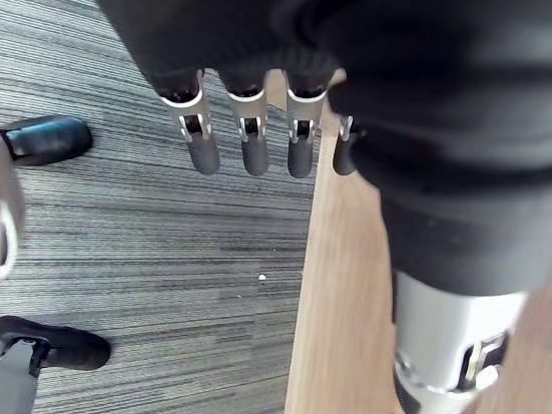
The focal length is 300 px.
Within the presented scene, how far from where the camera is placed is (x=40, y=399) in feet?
1.782

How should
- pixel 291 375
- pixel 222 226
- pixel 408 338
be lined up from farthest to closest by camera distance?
pixel 291 375 > pixel 222 226 > pixel 408 338

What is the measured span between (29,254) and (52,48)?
32.7 centimetres

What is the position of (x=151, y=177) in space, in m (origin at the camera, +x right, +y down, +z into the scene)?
(-0.228, -0.052, 0.575)

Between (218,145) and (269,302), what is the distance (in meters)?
0.375

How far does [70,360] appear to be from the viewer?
52.5 cm

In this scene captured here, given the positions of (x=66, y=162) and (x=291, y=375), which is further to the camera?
(x=291, y=375)

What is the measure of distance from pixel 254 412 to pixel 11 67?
83.7cm

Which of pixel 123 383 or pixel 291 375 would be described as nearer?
pixel 123 383

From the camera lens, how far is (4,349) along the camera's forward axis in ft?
1.608

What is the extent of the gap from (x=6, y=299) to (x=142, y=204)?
258 mm

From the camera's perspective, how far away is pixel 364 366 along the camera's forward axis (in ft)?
2.554

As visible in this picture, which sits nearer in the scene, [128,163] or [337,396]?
[128,163]

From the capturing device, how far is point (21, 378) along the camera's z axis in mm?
419

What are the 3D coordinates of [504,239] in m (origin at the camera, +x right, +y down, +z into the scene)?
(0.032, 0.005, 0.041)

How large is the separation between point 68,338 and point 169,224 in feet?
0.837

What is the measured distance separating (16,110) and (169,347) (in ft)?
1.613

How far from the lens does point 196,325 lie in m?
0.645

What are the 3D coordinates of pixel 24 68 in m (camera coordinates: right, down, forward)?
(-0.379, -0.208, 0.487)

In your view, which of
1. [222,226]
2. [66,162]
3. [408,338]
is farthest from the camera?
[222,226]

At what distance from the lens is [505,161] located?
0.124ft

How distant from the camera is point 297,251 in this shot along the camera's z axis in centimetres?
72.8

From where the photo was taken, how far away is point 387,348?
803mm
